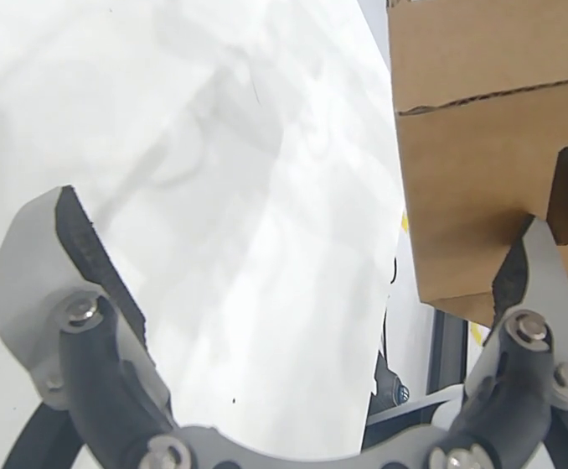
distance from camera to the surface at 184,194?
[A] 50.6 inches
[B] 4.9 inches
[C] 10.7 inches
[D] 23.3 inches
[C] 10.7 inches
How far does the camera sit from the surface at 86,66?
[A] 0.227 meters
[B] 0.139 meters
[A] 0.227 meters
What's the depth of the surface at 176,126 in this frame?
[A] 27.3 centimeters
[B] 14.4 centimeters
[A] 27.3 centimeters
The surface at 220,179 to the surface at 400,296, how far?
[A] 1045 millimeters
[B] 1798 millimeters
[B] 1798 millimeters
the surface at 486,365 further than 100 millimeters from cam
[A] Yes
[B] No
[B] No
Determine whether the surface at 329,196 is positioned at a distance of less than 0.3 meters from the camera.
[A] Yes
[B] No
[B] No
